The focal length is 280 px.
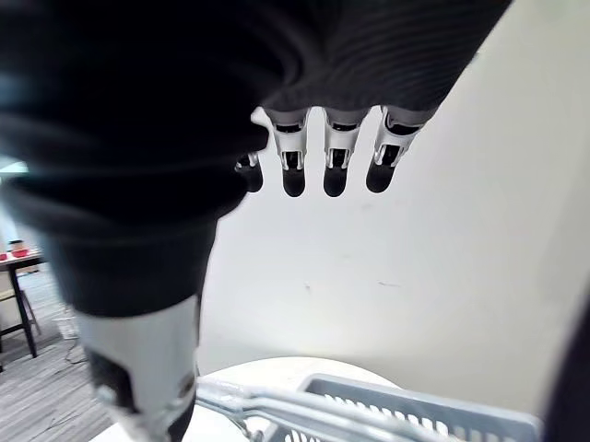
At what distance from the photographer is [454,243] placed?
522mm

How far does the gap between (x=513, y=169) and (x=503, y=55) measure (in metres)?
0.18

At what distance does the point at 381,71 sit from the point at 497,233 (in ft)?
1.83

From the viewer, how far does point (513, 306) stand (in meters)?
0.51

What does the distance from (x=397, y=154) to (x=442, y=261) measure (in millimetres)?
465

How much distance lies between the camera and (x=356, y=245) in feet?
1.96

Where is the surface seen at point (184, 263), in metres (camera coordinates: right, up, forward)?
(-0.024, -0.007, 0.065)

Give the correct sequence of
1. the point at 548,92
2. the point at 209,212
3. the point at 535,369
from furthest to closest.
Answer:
the point at 535,369 > the point at 548,92 > the point at 209,212

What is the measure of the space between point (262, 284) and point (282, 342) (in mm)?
167

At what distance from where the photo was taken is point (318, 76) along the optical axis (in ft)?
0.23

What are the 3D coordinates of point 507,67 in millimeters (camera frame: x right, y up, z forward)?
(348, 261, 436)

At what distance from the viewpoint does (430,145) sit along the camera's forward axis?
1.641ft

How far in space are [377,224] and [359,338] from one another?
0.898 feet

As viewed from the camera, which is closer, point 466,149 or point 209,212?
point 209,212

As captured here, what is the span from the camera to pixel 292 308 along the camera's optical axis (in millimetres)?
700

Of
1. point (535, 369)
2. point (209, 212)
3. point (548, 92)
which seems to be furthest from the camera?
point (535, 369)

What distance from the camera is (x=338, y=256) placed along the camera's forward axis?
0.62 metres

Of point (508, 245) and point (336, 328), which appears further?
point (336, 328)

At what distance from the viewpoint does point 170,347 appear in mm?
74

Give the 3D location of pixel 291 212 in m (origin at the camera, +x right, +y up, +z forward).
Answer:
(0.010, 0.045, 0.640)

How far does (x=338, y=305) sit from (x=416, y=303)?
165 millimetres

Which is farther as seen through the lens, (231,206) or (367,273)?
(367,273)

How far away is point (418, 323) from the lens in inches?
22.99
